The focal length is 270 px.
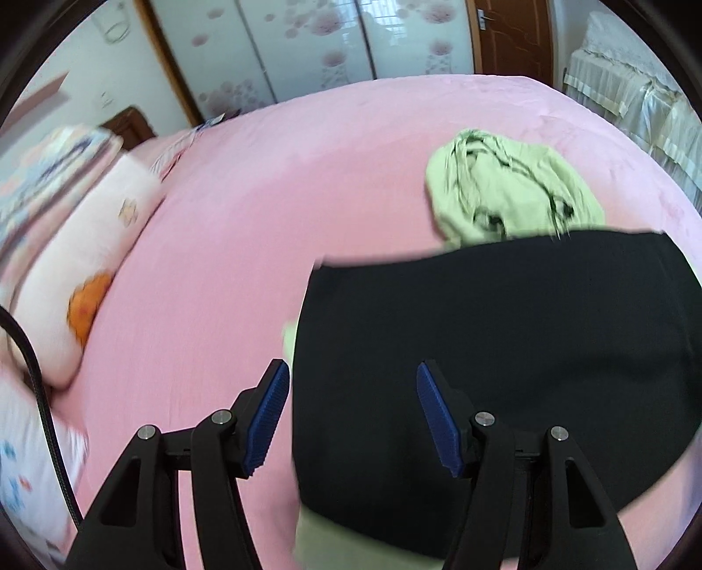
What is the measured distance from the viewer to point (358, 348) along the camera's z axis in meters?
0.239

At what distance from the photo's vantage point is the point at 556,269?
218 mm

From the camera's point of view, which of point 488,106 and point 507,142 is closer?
point 507,142

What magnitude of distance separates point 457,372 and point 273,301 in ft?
0.705

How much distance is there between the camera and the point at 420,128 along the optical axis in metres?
0.501

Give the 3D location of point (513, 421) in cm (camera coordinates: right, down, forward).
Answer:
(13.0, 9.8, 16.8)

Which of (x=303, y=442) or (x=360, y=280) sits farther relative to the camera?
(x=360, y=280)

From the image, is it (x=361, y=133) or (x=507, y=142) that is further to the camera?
(x=361, y=133)

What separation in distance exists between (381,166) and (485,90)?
66.4cm

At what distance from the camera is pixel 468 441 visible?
65mm

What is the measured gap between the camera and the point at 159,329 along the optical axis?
0.338 metres

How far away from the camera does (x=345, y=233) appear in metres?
0.346

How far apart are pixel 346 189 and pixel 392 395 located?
32.3 centimetres

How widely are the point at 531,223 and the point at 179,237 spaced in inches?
23.90

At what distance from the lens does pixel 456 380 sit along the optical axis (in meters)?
0.199

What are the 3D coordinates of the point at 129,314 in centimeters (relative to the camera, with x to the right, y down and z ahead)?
(-41.0, 3.4, 38.2)

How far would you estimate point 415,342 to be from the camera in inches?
8.98
